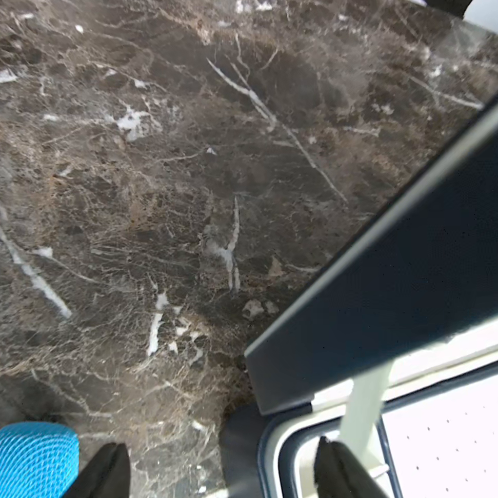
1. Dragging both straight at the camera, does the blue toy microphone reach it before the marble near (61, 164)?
Yes
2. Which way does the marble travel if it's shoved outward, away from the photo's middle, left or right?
Left
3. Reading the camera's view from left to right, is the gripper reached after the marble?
Yes
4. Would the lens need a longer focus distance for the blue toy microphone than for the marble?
No
